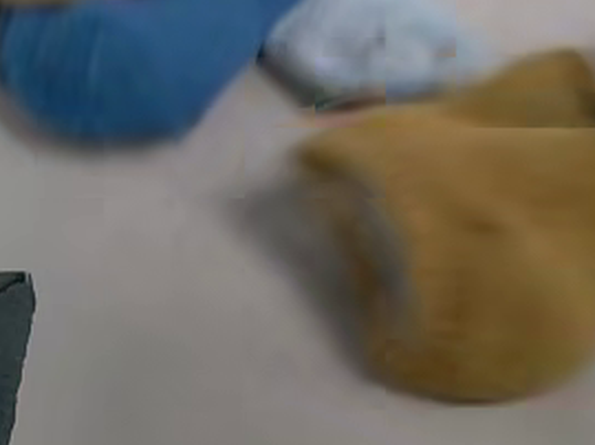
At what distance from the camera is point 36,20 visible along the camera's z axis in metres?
0.253

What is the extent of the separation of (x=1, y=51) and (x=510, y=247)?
0.154 meters

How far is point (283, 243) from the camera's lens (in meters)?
0.232

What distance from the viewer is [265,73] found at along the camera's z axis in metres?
0.292

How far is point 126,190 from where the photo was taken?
0.777 feet

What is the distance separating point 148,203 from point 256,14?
9.1 centimetres

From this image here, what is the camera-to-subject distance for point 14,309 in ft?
0.313

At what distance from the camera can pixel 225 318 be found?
20.8 cm

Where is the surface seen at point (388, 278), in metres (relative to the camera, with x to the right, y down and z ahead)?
(0.021, 0.014, 0.210)

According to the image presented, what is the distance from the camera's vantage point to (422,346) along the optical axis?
0.651ft

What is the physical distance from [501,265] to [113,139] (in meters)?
0.117

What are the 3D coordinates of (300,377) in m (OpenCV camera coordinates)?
(0.000, 0.035, 0.198)

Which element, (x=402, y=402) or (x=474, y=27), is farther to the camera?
(x=474, y=27)

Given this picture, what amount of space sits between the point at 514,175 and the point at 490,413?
60mm

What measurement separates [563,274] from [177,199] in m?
0.101

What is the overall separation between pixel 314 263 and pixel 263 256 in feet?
0.044

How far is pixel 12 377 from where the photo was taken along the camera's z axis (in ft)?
0.312

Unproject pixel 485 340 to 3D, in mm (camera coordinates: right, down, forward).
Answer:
(42, 27, 199)

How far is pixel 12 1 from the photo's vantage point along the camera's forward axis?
0.264 metres
